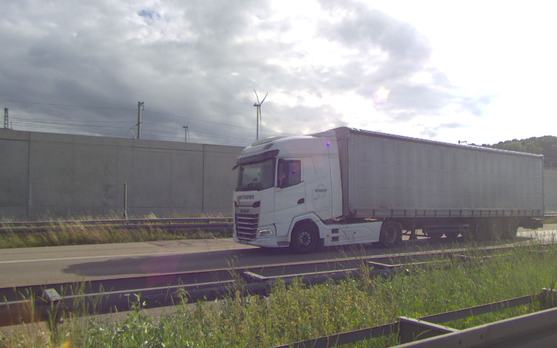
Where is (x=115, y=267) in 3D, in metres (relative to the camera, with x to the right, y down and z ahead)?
(-3.73, 2.04, 8.79)

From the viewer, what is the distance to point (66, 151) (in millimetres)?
21533

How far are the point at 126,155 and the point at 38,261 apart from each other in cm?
1438

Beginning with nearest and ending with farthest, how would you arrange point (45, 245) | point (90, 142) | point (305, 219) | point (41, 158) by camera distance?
1. point (305, 219)
2. point (45, 245)
3. point (41, 158)
4. point (90, 142)

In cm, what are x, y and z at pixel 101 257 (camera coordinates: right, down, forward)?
(-497, 224, 1079)

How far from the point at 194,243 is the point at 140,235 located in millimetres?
3844

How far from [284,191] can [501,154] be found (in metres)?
11.7

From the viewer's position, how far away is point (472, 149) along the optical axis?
711 inches

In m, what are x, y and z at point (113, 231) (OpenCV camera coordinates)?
(-7.28, 2.43, 17.01)

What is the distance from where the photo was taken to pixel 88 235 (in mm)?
16236

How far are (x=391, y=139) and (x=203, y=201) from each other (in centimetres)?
1451

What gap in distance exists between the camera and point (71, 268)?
871 centimetres

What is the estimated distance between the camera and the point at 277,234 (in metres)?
13.7

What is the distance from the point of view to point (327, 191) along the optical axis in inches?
523

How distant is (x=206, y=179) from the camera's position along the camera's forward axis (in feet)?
85.7

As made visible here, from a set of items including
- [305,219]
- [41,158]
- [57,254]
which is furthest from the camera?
[41,158]

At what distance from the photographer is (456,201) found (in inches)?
680

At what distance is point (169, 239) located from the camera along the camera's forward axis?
16.6m

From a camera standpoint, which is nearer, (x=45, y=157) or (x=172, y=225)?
(x=172, y=225)

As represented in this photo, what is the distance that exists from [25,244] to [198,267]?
31.0 ft

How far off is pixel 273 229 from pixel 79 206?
13529 millimetres

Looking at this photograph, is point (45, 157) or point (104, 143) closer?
point (45, 157)

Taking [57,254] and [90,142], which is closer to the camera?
[57,254]
